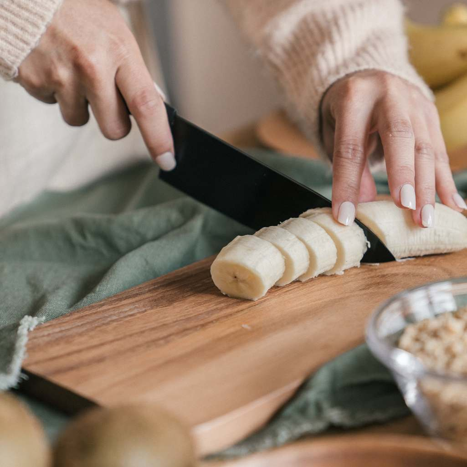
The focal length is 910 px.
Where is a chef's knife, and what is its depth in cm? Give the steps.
Pixel: (243, 184)
Edge pixels: (176, 149), (392, 259)
Apparent span = sqrt((392 - 176)^2 + (259 - 149)^2) = 242 px
Real span ≈ 16.2 cm
Distance = focal length * real span / apparent span = 910 * 16.2 / 242 = 60.9 cm
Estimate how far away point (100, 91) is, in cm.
58.9
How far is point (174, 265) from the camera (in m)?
0.623
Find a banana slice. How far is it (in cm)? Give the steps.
Pixel: (247, 267)
Edge pixels: (212, 279), (282, 256)
Apparent span = sqrt((282 - 212)^2 + (279 - 256)^2) = 74 px
Real span ≈ 4.4 cm
Distance = focal length * real span / apparent span = 910 * 4.4 / 74 = 54.1 cm
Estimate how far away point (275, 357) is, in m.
0.472
